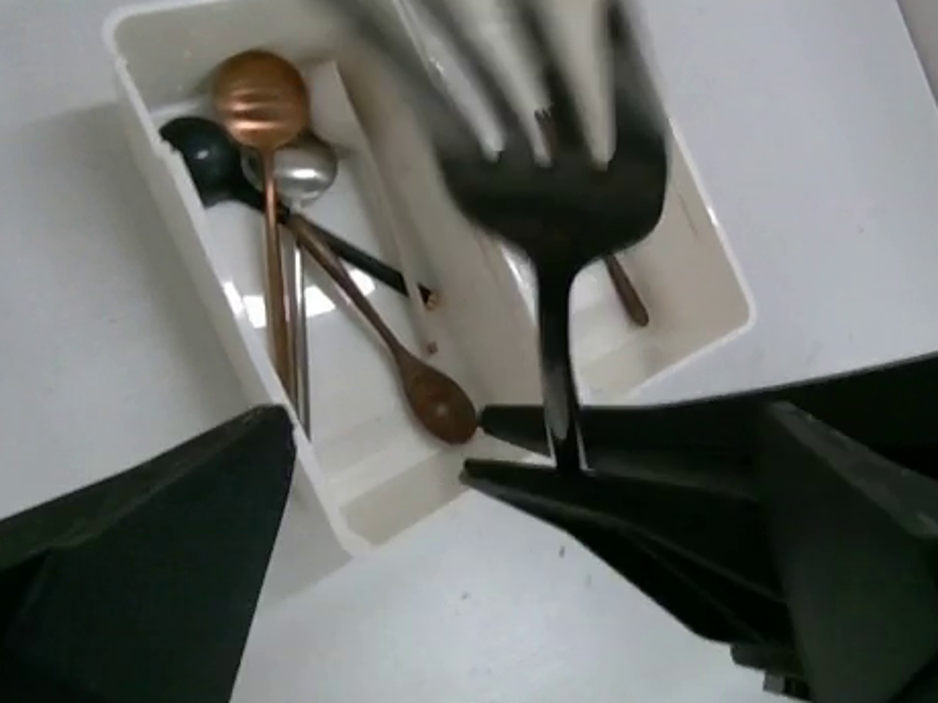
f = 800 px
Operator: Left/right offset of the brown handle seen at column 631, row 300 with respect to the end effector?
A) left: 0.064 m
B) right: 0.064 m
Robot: B
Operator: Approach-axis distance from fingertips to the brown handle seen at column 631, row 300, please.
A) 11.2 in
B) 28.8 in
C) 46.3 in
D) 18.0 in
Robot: A
